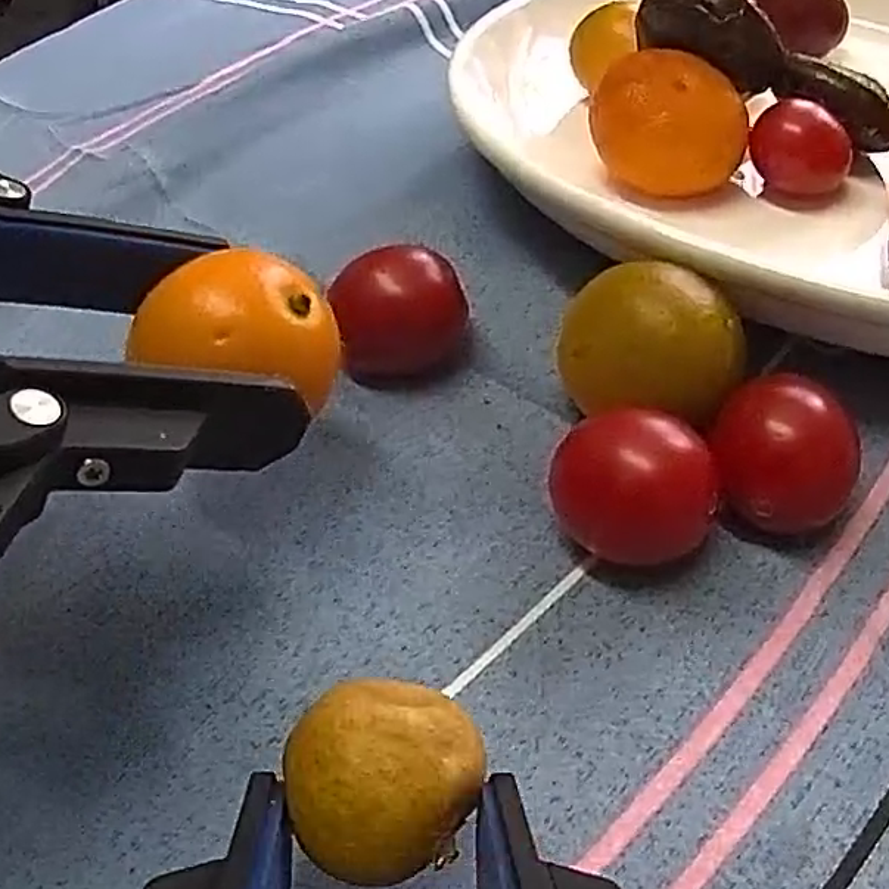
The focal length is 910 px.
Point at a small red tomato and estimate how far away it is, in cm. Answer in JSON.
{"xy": [637, 496], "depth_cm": 15.1}
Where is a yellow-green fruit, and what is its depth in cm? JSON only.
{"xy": [382, 768], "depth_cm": 11.1}
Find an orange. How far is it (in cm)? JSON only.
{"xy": [235, 310], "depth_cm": 14.6}
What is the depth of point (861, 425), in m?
0.179
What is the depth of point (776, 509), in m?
0.155
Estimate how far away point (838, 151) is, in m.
0.205
